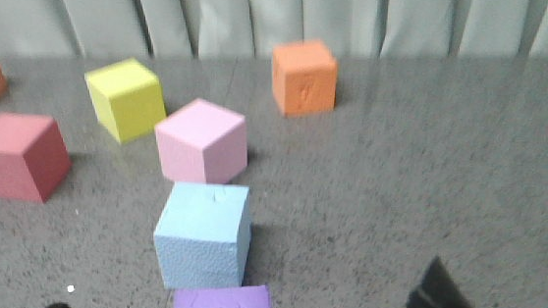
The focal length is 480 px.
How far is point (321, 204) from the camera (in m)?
0.439
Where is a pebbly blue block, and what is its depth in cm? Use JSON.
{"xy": [201, 236], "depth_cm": 33.6}
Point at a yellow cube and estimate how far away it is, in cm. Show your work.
Location: (126, 90)
Edge pixels: (116, 63), (139, 135)
Span in pixels = sqrt((139 - 116)**2 + (135 - 63)**2) = 76 px
Physical span ~ 8.6 cm
Depth = focal length * physical span / span in pixels = 480 * 8.6 / 76 = 54.3 cm
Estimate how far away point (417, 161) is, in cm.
47.5
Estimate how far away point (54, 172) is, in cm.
47.5
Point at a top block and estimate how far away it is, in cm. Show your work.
Location: (304, 65)
Edge pixels: (304, 43), (307, 113)
Span in pixels = sqrt((307 - 304)**2 + (113 - 43)**2) = 70 px
Physical span ~ 8.1 cm
Depth = focal length * physical span / span in pixels = 480 * 8.1 / 70 = 55.5 cm
